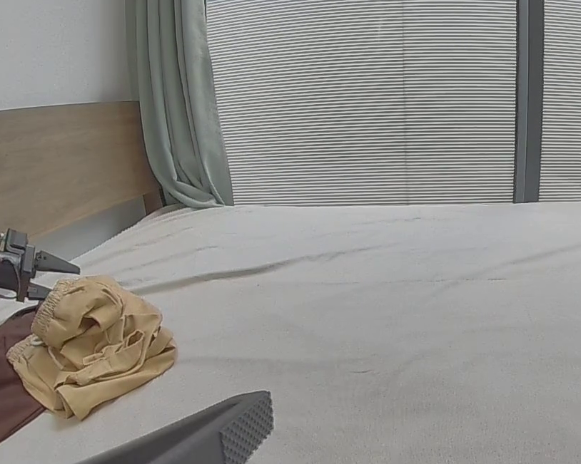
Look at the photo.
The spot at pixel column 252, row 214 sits 152.2 cm from the camera.
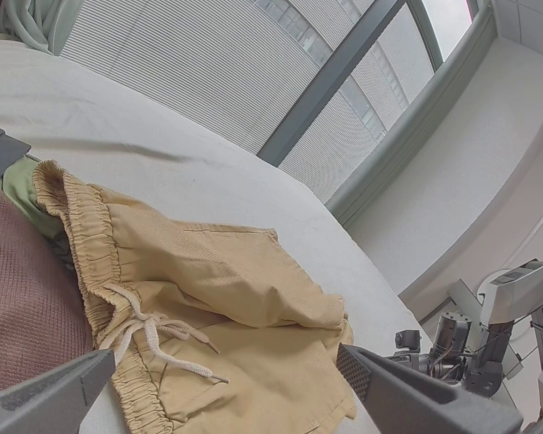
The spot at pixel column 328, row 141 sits 164.9 cm from the camera.
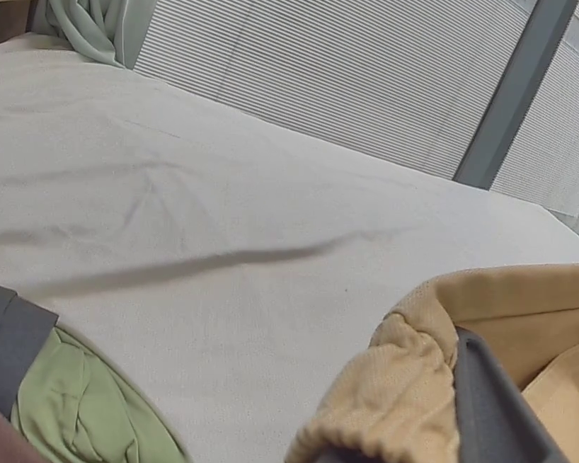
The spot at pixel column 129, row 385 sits 28.2 cm from the camera.
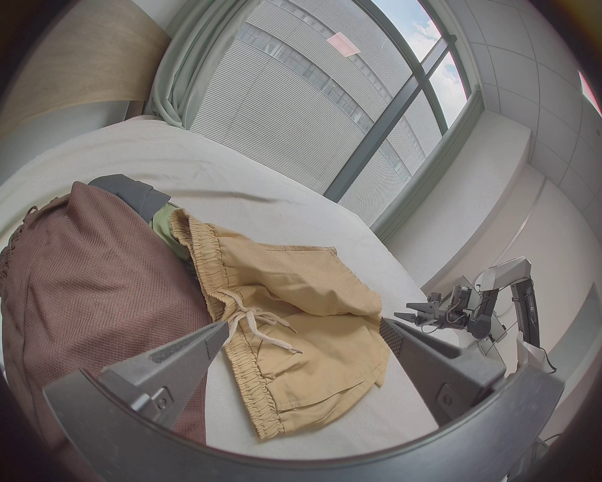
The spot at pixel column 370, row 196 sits 159.8 cm from the camera.
